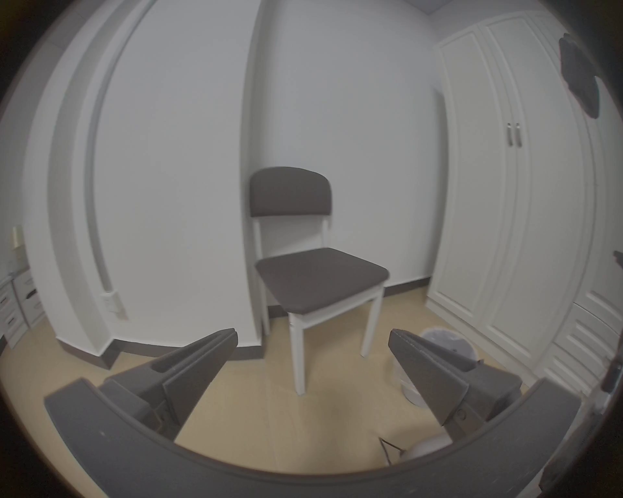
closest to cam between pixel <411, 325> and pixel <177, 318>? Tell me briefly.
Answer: Pixel <177, 318> is the nearer one.
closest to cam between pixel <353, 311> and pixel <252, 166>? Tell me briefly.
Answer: Pixel <252, 166> is the nearer one.
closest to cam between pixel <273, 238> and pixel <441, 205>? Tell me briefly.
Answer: Pixel <273, 238> is the nearer one.
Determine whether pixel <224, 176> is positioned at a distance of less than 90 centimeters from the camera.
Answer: yes
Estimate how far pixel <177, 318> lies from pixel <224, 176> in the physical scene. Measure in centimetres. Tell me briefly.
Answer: Best guess: 56.1 centimeters.
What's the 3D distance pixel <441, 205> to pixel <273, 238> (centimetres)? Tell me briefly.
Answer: Estimated: 124.8 centimeters.
